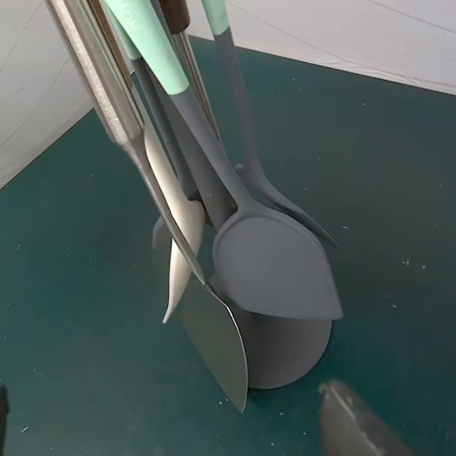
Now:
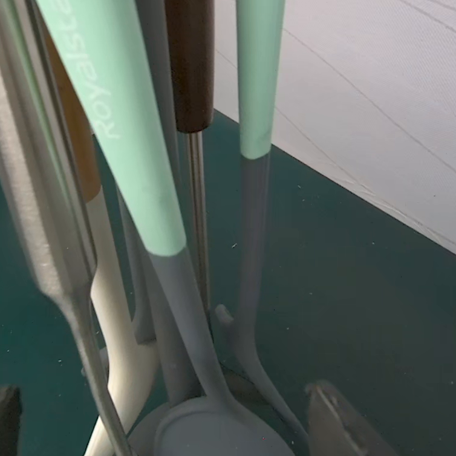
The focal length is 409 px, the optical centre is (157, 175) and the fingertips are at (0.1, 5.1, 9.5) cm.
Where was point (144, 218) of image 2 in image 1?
[161, 72]
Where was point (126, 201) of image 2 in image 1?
[151, 66]
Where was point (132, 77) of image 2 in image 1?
out of view
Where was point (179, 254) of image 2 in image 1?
[186, 91]
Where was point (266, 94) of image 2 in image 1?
out of view
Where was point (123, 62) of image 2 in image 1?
out of view
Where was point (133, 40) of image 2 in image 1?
out of view
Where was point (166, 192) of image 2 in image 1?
[170, 54]
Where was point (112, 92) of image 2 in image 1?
[130, 4]
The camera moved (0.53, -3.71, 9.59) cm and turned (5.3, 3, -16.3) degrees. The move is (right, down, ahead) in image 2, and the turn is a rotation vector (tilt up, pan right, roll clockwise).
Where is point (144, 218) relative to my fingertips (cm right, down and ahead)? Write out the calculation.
In image 1: (161, 72)
Lens distortion: small, but non-square pixels can throw off triangulation
Depth by eye: about 10.1 cm
Right of the camera = (x - centre x) * depth / focal length = (144 - 157) * 10.1 / 409 = -0.3 cm
Down from the camera = (y - centre y) * depth / focal length = (218 - 175) * 10.1 / 409 = 1.1 cm
Offset = (right, down, depth) - fingertips = (-0.3, 1.1, 10.1) - (0.1, 5.1, 9.5) = (-0.4, -4.0, 0.6) cm
Is that point where the fingertips would close? no
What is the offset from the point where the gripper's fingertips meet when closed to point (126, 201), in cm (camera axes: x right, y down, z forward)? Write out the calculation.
In image 1: (151, 66)
Lens distortion: small, but non-square pixels can throw off triangulation
Depth by eye: about 9.9 cm
Right of the camera = (x - centre x) * depth / focal length = (126 - 157) * 9.9 / 409 = -0.8 cm
Down from the camera = (y - centre y) * depth / focal length = (201 - 175) * 9.9 / 409 = 0.6 cm
Offset = (right, down, depth) - fingertips = (-0.8, 0.6, 9.9) - (0.1, 5.1, 9.5) = (-0.9, -4.5, 0.4) cm
Is that point where the fingertips would close? no
